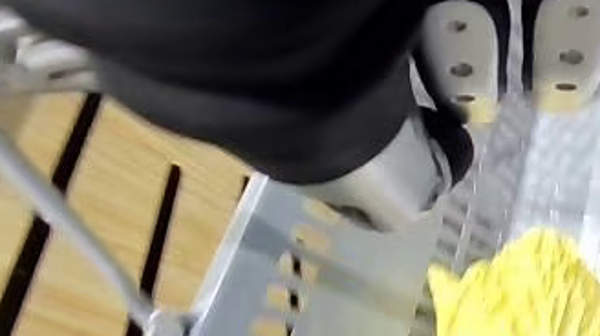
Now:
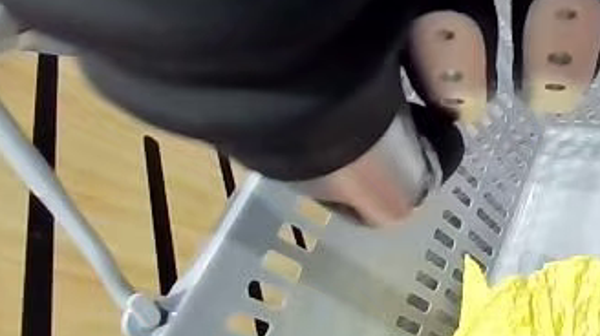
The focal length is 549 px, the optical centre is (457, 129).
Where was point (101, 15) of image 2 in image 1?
on the gripper
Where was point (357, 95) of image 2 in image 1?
on the gripper
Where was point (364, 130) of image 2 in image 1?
on the gripper
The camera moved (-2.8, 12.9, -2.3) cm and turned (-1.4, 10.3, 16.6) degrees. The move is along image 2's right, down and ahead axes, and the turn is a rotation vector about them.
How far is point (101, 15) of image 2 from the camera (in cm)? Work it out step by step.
In image 1: it moves with the camera, so can't triangulate
Depth ≈ 5.6 cm
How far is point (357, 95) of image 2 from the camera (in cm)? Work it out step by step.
In image 1: it moves with the camera, so can't triangulate
Depth ≈ 7.4 cm
